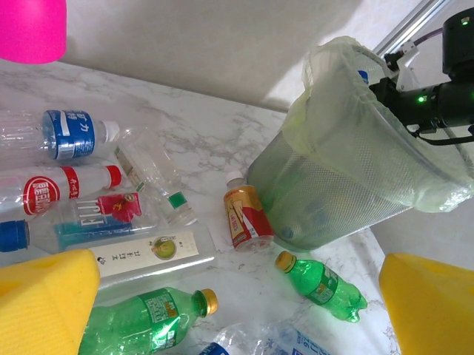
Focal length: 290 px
Sideways distance, fingertips to the blue cap seen at (13, 231)?
About 22.5 centimetres left, I think.
Is the tool tip left of the gold cap seen at (285, 262)? Return a boolean.
true
How far back from the lens is the blue cap seen at (13, 231)?
Close to 28.6 centimetres.
